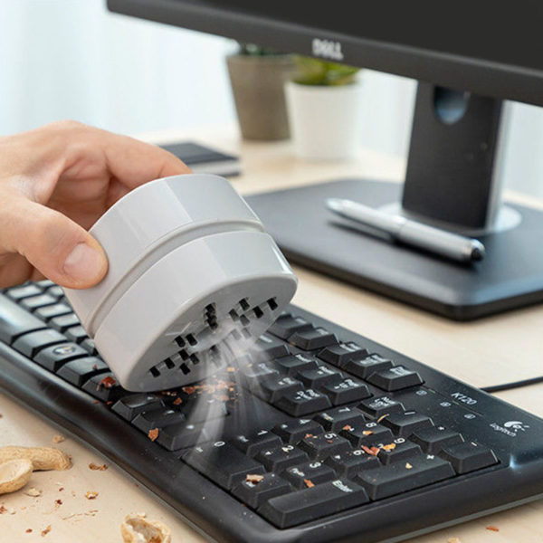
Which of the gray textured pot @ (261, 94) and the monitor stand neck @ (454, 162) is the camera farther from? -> The gray textured pot
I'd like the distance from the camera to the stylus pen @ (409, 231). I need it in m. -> Approximately 1.24 m
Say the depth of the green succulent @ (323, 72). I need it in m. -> Approximately 1.58 m
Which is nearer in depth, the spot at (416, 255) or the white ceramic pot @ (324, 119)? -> The spot at (416, 255)
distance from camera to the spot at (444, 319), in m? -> Approximately 1.15 m
